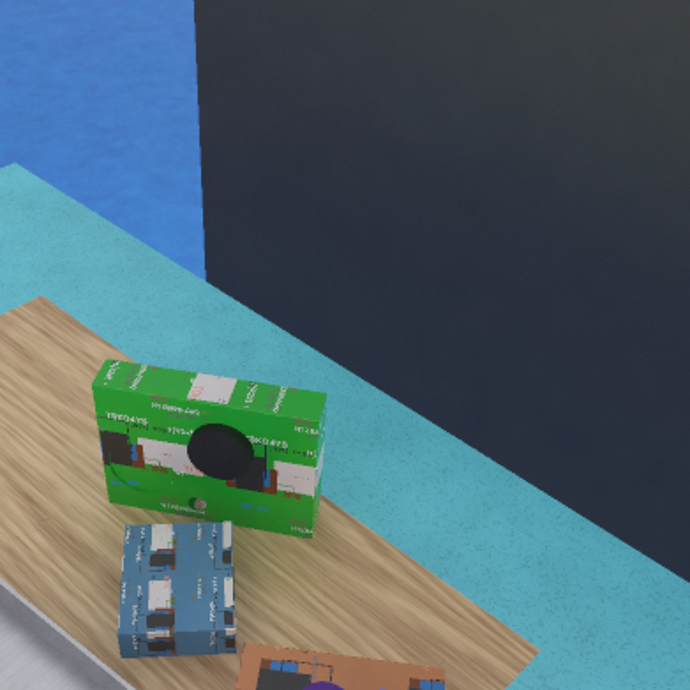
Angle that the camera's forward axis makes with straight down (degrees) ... 52
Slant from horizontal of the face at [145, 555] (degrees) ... 0
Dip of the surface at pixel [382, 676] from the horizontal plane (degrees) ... 0
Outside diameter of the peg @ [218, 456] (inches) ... 1.8
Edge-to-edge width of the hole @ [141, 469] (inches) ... 2.0
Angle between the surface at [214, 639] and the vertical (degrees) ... 1
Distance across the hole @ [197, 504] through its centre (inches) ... 0.6
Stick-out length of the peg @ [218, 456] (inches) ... 0.3
